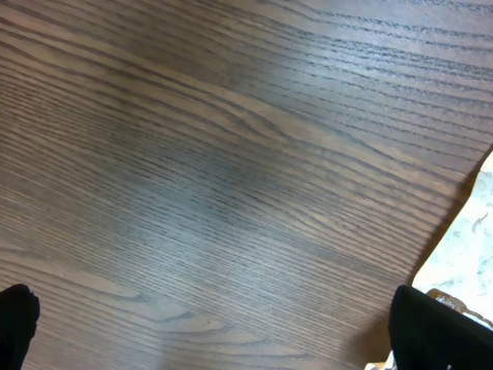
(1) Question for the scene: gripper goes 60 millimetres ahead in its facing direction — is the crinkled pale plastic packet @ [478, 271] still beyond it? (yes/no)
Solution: Yes
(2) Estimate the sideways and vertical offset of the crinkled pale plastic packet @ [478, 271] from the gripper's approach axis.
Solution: Right by 158 millimetres, then down by 57 millimetres
